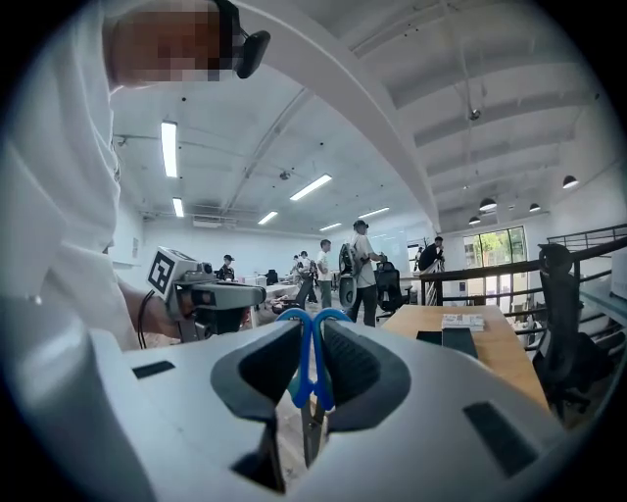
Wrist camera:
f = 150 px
The spot at 217,135 and the spot at 304,173: which one is nearer to the camera?

The spot at 217,135

90 cm — is the spot at 267,142 closer than that to the camera?

No

What distance is there between the spot at 376,155 and the spot at 403,170? Round it.

222 cm

The spot at 376,155 further away than the spot at 362,192?

No

Report the depth value at the spot at 269,147. Round it.

235 cm

Find the distance between the spot at 403,170 and the camera. Round it.

141 cm

What is the distance between the spot at 362,192 and the spot at 217,135, measured point to point? Round it.

466 cm

